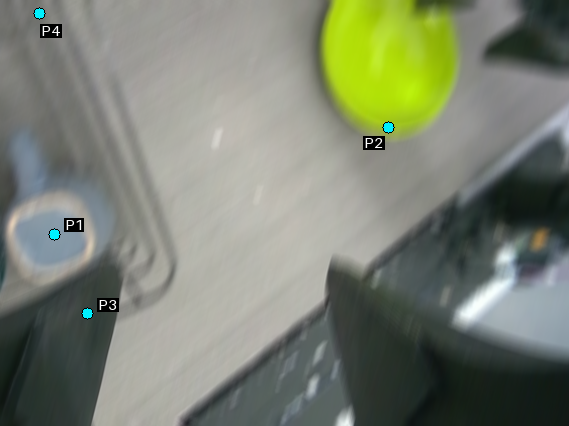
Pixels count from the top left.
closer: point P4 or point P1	Point P1.
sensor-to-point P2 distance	0.438 m.
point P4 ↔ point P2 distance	0.319 m.
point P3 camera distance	0.109 m.
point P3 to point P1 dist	0.134 m.
